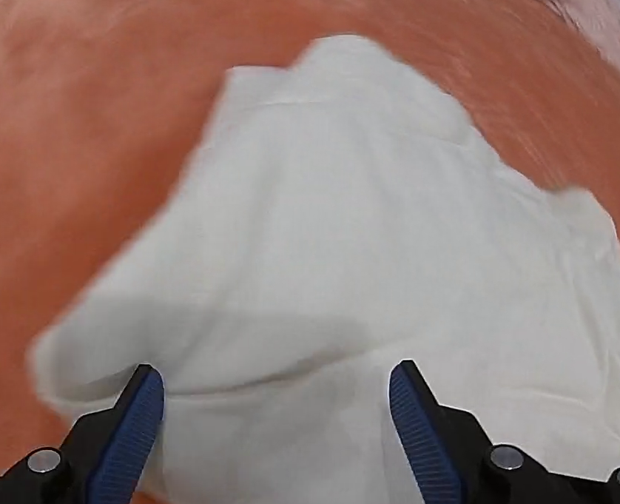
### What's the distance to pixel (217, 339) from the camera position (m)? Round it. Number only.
0.13

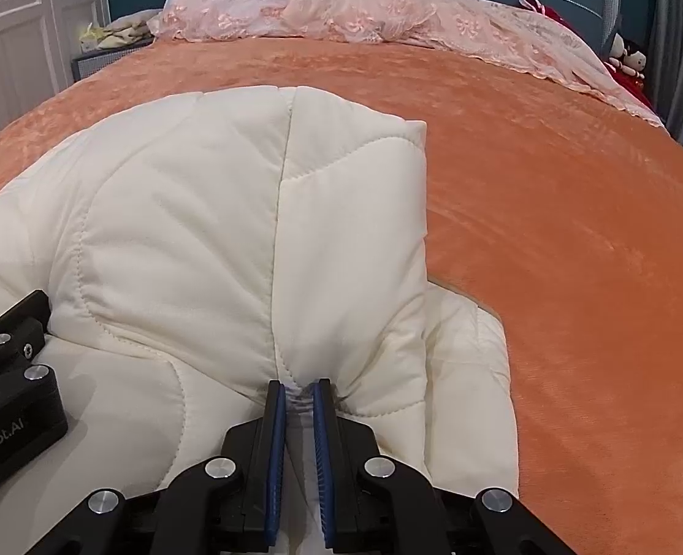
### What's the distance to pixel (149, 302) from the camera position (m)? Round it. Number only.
0.11

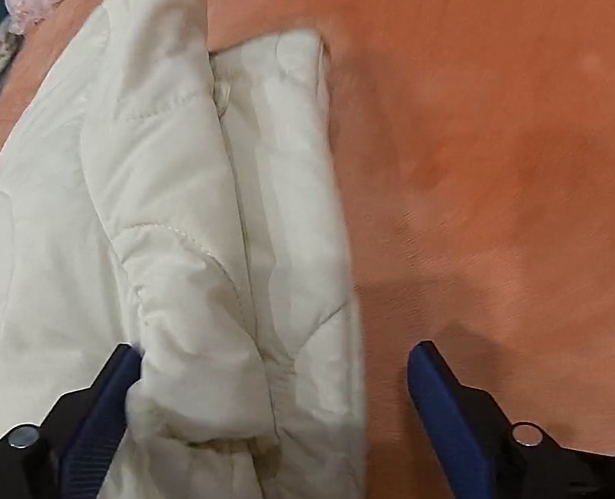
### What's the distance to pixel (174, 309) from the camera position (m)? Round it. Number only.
0.11

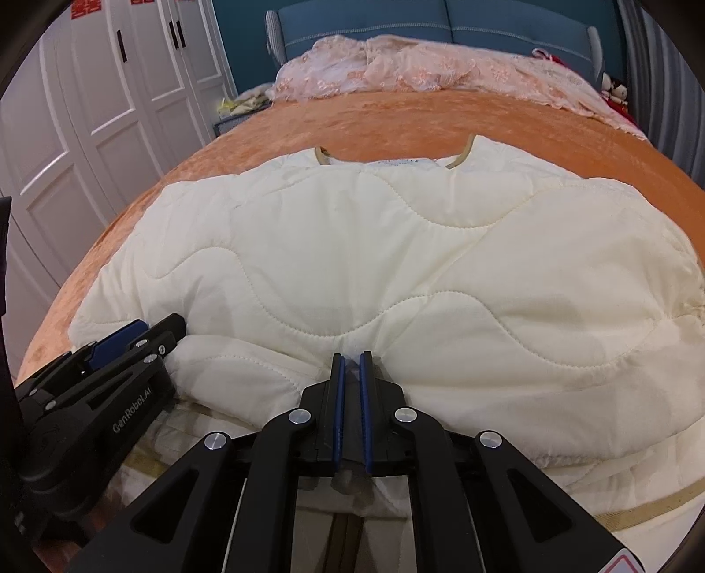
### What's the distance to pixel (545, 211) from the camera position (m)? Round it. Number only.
0.10

